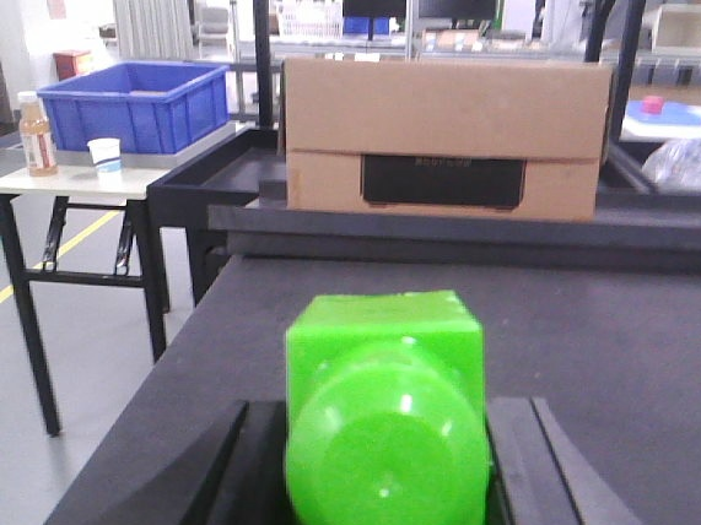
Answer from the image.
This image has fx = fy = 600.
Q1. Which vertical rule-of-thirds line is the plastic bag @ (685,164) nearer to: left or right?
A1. right

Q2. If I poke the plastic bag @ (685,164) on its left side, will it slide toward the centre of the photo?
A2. no

